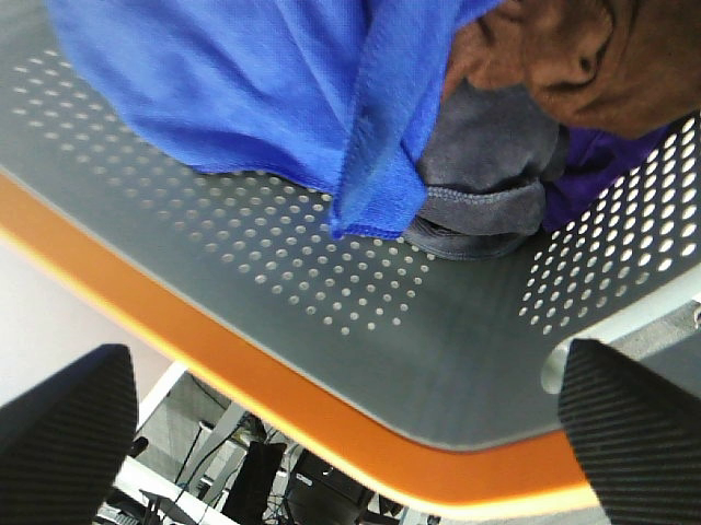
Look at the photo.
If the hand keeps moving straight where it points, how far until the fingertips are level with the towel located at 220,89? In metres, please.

0.195 meters

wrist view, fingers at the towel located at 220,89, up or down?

up

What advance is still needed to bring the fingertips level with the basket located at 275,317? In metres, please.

0.134 meters

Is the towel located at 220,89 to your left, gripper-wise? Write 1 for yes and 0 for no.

1

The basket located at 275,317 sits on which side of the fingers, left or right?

left

